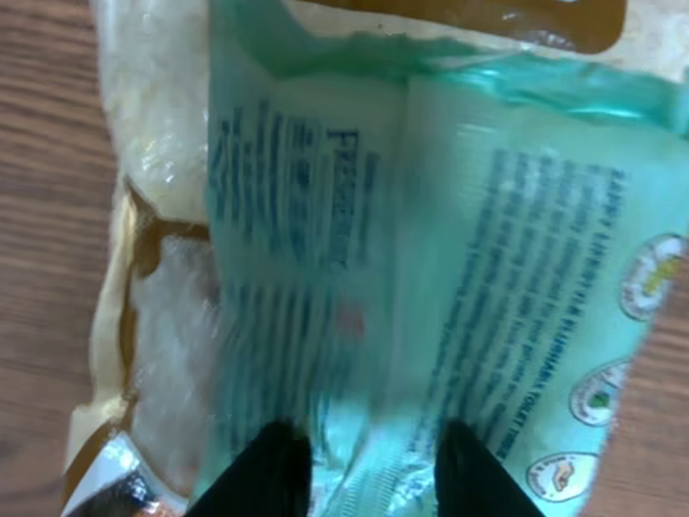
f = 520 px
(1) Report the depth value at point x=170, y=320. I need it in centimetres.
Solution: 12.0
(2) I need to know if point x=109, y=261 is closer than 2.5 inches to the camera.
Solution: nope
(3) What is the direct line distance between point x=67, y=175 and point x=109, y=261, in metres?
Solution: 0.025
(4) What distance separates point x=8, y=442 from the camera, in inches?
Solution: 6.7
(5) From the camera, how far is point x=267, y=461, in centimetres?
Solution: 7.6
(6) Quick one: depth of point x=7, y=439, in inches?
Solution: 6.7
